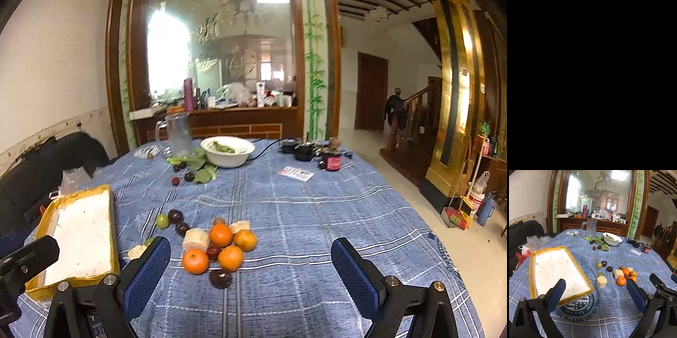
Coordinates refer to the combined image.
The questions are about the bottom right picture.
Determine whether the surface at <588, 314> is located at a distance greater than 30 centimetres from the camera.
nope

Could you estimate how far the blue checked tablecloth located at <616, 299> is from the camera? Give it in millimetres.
The camera is 214 millimetres from the blue checked tablecloth located at <616, 299>.

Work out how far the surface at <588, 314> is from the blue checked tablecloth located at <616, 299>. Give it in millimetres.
Straight line: 100 millimetres.

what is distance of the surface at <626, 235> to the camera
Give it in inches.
I'd estimate 49.1 inches.

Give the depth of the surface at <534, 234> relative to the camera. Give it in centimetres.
About 98.2 centimetres from the camera.

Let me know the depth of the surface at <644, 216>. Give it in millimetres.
The surface at <644, 216> sits about 1020 millimetres away.

